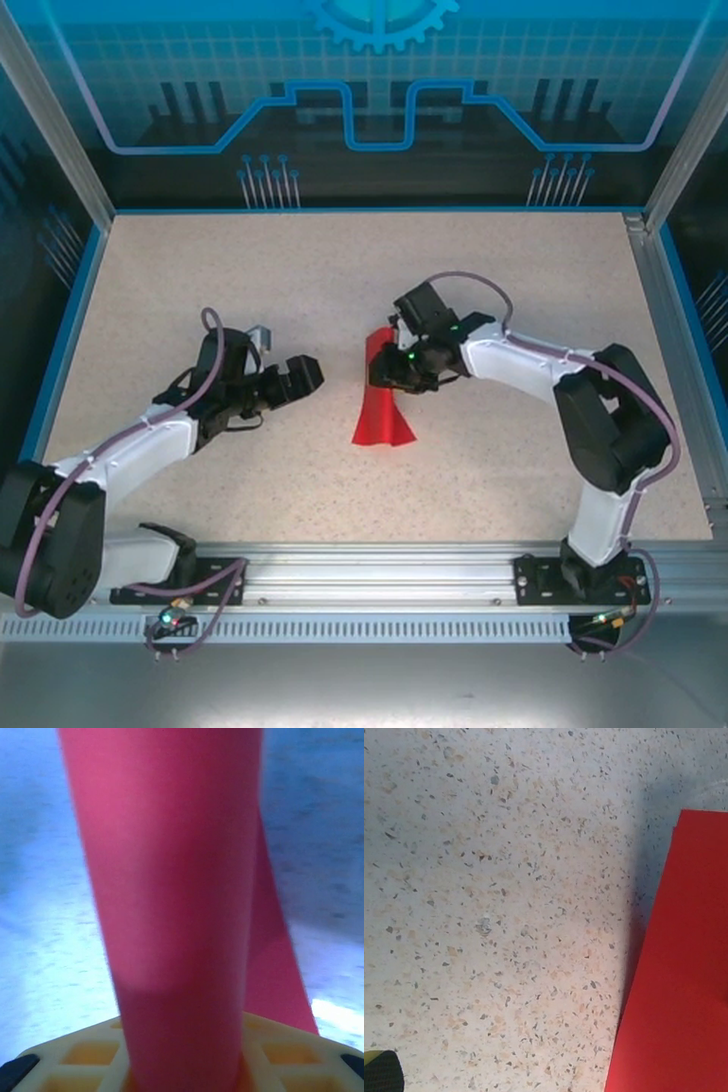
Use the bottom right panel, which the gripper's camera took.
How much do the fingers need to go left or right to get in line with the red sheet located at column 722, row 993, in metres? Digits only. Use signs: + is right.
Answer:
0.077
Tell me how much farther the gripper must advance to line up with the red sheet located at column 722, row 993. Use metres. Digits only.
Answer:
0.093
